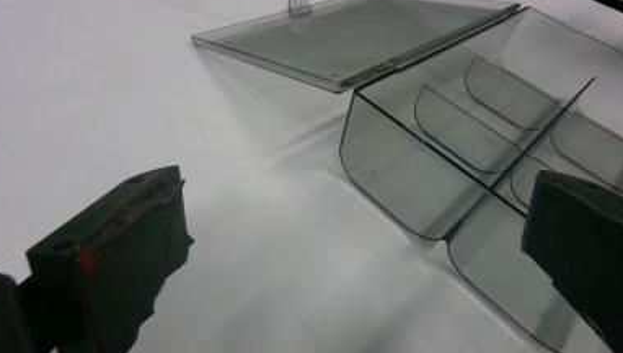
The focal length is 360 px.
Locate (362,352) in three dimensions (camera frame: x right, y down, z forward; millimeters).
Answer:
(17, 59, 119)

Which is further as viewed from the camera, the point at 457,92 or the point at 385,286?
the point at 457,92

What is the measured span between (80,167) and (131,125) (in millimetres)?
31

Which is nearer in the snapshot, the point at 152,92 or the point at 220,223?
the point at 220,223

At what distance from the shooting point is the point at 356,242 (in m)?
0.146

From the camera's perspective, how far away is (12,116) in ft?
0.535

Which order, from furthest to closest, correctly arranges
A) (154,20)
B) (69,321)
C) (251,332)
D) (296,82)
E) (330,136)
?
(154,20)
(296,82)
(330,136)
(251,332)
(69,321)

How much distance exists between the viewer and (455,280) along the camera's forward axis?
14.2cm

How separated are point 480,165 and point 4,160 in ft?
0.718

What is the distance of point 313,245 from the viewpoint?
0.143 m

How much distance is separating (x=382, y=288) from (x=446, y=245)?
37 millimetres

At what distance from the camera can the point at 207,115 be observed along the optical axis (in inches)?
7.19

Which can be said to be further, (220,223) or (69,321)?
(220,223)

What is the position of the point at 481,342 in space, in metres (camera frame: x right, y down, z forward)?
(0.062, 0.060, 0.127)

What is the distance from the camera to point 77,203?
5.52 inches

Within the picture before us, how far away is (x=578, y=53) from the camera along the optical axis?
0.724 feet

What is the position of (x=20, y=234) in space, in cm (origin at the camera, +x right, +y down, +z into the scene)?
(-10.4, 2.1, 12.9)

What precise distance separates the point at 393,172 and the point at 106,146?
127 millimetres

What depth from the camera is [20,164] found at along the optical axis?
0.484 ft

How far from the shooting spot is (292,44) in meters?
0.234

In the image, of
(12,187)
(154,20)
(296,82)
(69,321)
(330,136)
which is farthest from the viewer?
(154,20)

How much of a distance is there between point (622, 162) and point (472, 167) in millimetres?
105

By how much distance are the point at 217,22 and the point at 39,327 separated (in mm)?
229
